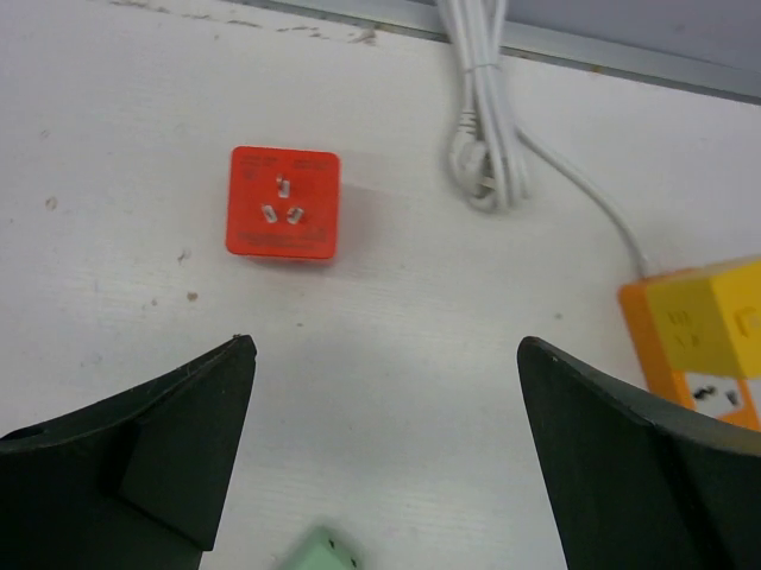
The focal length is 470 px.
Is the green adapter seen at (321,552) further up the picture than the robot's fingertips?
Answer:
no
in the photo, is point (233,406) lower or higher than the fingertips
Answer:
lower
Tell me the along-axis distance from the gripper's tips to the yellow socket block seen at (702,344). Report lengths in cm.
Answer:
6.7 cm
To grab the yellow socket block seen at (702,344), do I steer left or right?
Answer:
right
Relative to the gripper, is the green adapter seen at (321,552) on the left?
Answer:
yes
